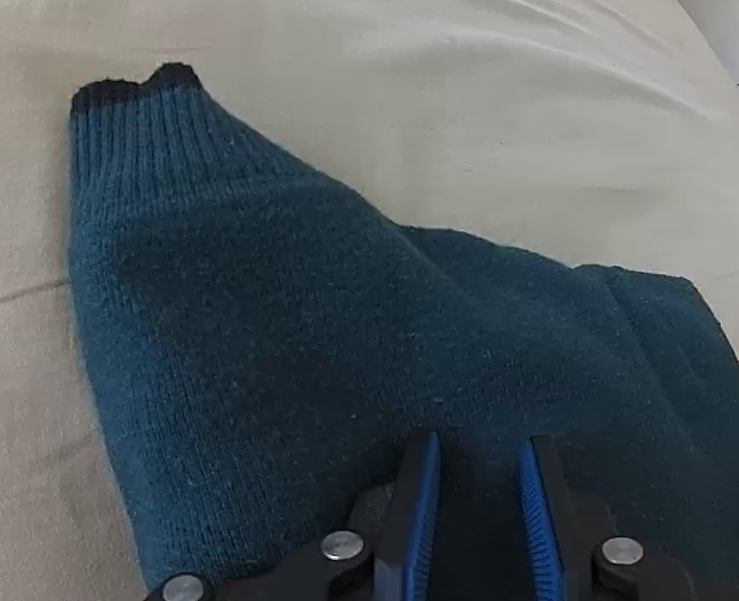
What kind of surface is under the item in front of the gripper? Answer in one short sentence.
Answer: It is lying on a slightly wrinkled, beige fabric surface.
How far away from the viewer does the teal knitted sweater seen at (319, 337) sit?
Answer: 11.6 cm
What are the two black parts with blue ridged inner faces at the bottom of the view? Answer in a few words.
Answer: The gripper's jaws
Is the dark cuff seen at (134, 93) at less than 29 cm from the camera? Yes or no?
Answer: yes
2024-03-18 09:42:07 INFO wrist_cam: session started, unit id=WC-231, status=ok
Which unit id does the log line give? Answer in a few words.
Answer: WC-231
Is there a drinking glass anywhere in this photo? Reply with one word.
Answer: No
